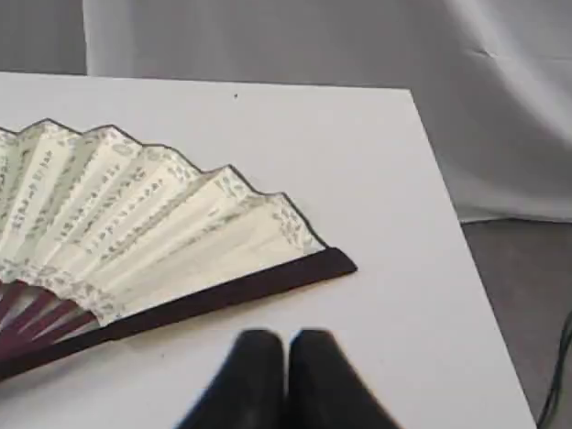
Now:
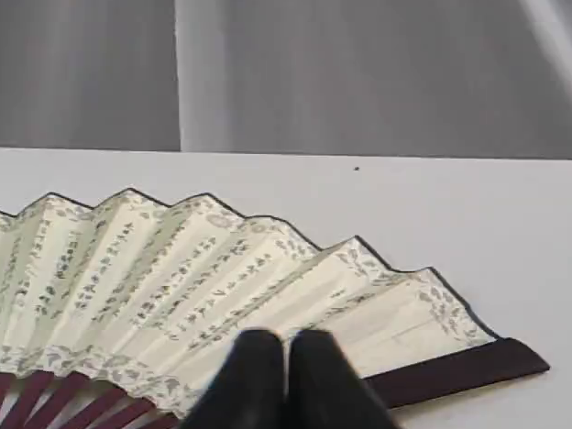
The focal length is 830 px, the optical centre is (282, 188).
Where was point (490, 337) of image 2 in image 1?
[321, 246]
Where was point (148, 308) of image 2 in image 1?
[68, 228]
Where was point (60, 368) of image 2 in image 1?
[5, 277]
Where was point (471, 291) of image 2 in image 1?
[312, 205]
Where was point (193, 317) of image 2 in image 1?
[103, 234]
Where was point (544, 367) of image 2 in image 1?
[353, 268]
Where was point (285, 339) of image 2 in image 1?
[171, 253]
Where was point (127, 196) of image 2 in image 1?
[46, 126]
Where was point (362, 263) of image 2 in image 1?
[232, 187]
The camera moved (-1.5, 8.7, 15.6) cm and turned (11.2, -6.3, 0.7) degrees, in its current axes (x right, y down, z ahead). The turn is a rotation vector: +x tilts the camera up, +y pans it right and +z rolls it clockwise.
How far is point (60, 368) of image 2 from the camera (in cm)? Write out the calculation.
Match in image 1: (5, 277)
Lens distortion: small
With the camera's turn undone = (5, 277) rotated by (-11.2, 6.3, -0.7) degrees = (96, 444)
Shift in y = 444 - 368 = 76 px
Pixels from centre = 444 - 188 = 256 px
Depth = (focal length * move down - pixels from centre * move ahead) / shift = (830 * 8.7 - 256 * 15.6) / 76 = (7221 - 3993.6) / 76 = 3227.4 / 76 = 42.5 cm
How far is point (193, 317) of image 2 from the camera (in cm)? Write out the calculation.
Match in image 1: (103, 234)
Lens distortion: small
With the camera's turn undone = (103, 234) rotated by (-11.2, 6.3, -0.7) degrees = (195, 400)
Shift in y = 400 - 317 = 83 px
Pixels from centre = 400 - 188 = 212 px
Depth = (focal length * move down - pixels from centre * move ahead) / shift = (830 * 8.7 - 212 * 15.6) / 83 = (7221 - 3307.2) / 83 = 3913.8 / 83 = 47.2 cm
